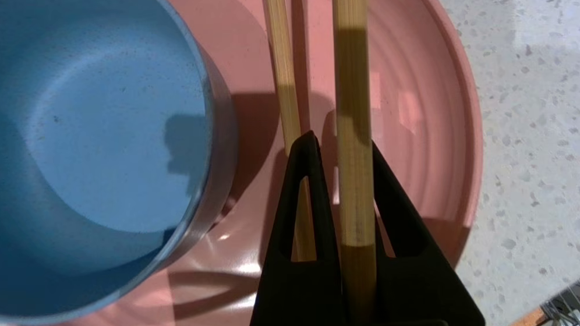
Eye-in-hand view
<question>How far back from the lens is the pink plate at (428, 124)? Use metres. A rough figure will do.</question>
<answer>Roughly 0.14 metres.</answer>
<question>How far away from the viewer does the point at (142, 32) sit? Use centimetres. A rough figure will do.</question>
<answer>The point at (142, 32) sits about 17 centimetres away.</answer>
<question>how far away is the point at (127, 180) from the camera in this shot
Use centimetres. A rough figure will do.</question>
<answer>It's about 17 centimetres away.</answer>
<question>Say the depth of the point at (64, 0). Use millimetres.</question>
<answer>Close to 146 millimetres.</answer>
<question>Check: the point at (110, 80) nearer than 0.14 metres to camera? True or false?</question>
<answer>False</answer>
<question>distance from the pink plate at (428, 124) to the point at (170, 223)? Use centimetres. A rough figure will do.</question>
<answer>I'd say 11 centimetres.</answer>
